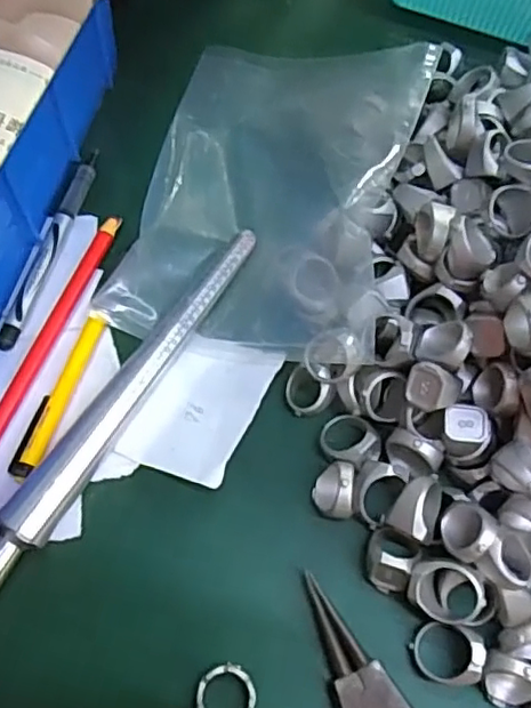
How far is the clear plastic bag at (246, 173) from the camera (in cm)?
35.9
